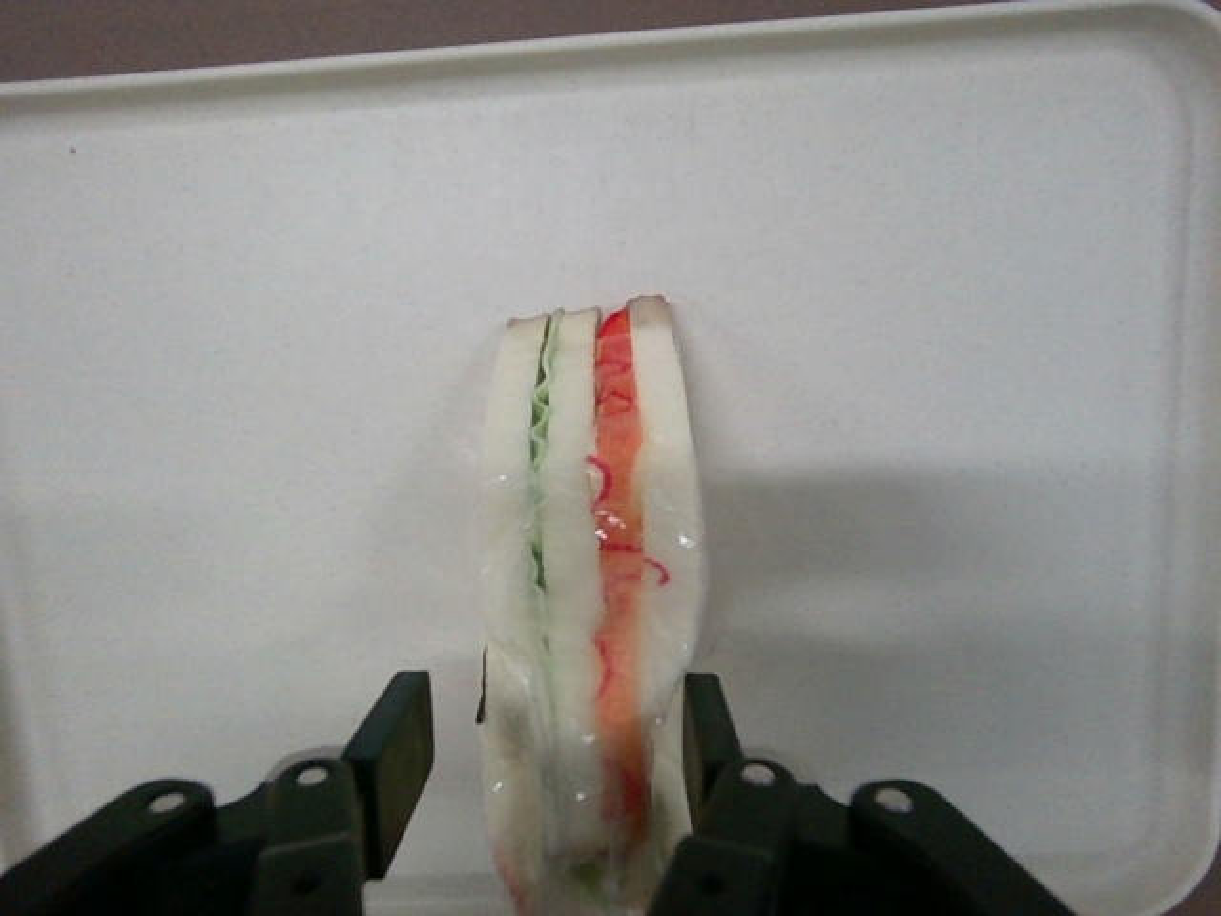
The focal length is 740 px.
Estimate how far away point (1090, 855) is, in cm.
23.1
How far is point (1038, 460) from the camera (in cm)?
21.4
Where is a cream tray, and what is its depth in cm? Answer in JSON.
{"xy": [954, 287], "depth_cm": 20.8}
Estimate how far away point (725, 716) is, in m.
0.135
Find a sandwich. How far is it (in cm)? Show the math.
Location: (592, 573)
Endpoints: (483, 605), (703, 605)
Apparent size = 703 − 483 = 220 px
Real size ≈ 4.7 cm
Depth = focal length × real size ÷ apparent size = 740 × 4.7 ÷ 220 = 15.8 cm
